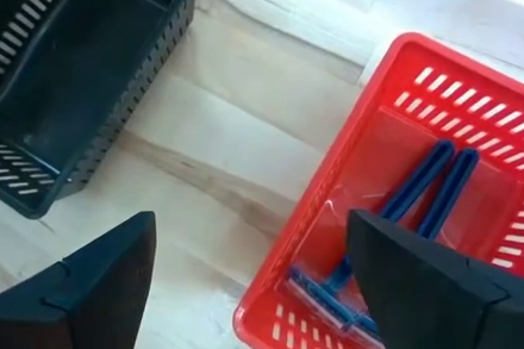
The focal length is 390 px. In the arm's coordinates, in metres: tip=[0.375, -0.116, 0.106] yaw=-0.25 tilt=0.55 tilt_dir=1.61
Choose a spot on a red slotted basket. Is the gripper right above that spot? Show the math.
Red slotted basket: at (511, 143)
Spot straight below the gripper: (276, 232)
Error right in the image ≈ 0.117 m
Error up in the image ≈ 0.043 m
Image right, in the arm's axes = (cos(yaw), sin(yaw)) = (cos(-0.25), sin(-0.25)) = (0.969, -0.247)
Image up, in the arm's axes = (-sin(yaw), cos(yaw)) = (0.247, 0.969)
Move = error right × image right + error up × image up = 0.117 × (0.969, -0.247) + 0.043 × (0.247, 0.969) = (0.124, 0.013) m
New position = tip + move = (0.375, -0.116) + (0.124, 0.013) = (0.499, -0.103) m
Distance to move = √(0.124² + 0.013²) = 0.125 m
Lined up (within 0.02 m)? 0.125 ≥ 0.02, so no
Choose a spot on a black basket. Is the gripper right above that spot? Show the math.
Black basket: at (48, 73)
Spot straight below the gripper: (276, 232)
Error right in the image ≈ -0.142 m
Error up in the image ≈ 0.100 m
Image right, in the arm's axes = (cos(yaw), sin(yaw)) = (cos(-0.25), sin(-0.25)) = (0.969, -0.247)
Image up, in the arm's axes = (-sin(yaw), cos(yaw)) = (0.247, 0.969)
Move = error right × image right + error up × image up = -0.142 × (0.969, -0.247) + 0.100 × (0.247, 0.969) = (-0.113, 0.132) m
New position = tip + move = (0.375, -0.116) + (-0.113, 0.132) = (0.262, 0.016) m
Distance to move = √((-0.113)² + 0.132²) = 0.174 m
Lined up (within 0.02 m)? 0.174 ≥ 0.02, so no
